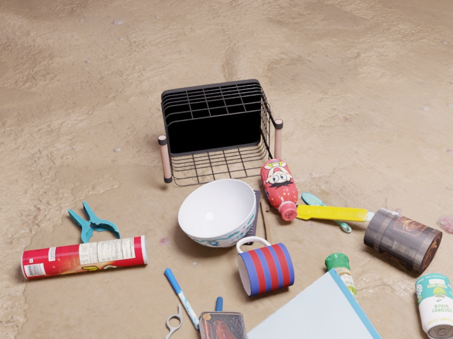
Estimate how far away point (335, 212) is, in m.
1.06
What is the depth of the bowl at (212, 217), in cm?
103.9
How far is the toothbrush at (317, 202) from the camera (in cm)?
109.6
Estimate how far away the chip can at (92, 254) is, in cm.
101.5
